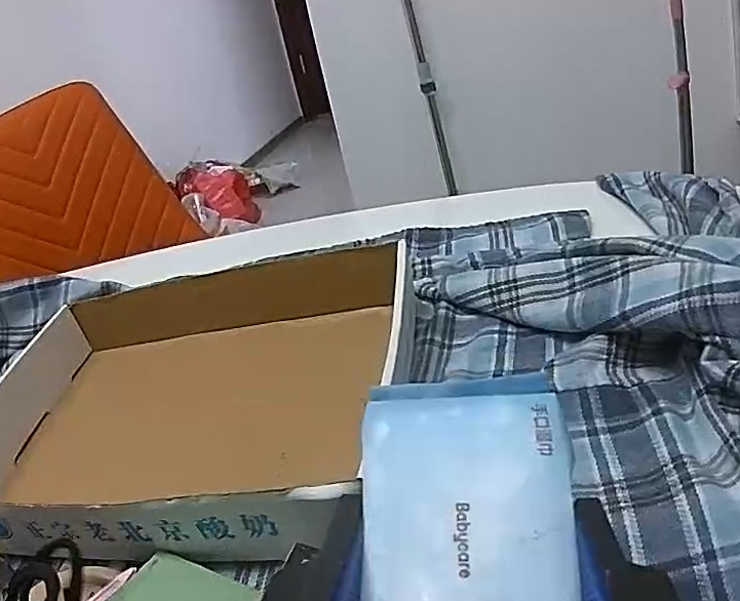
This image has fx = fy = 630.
Prompt: please estimate depth for the pale blue wipes pack
[cm]
Response: 9.8

Prompt: What's the camera's distance to the surface at (197,593) (cm)?
Response: 19.9

Prompt: Is the surface at (238,207) nearer to the camera than the surface at (411,456), or the other way round?
Response: surface at (411,456)

